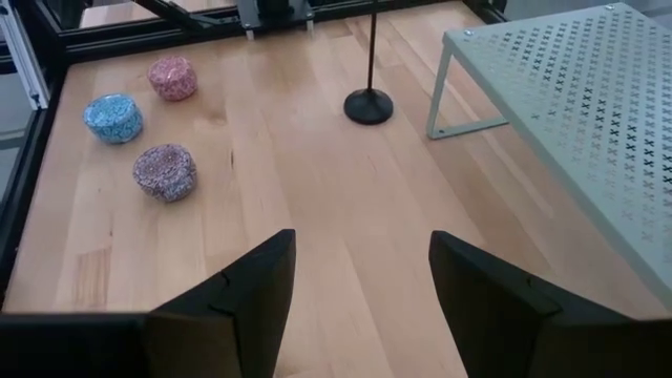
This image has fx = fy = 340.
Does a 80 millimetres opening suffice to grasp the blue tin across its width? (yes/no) Yes.
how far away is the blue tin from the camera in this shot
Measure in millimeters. 419
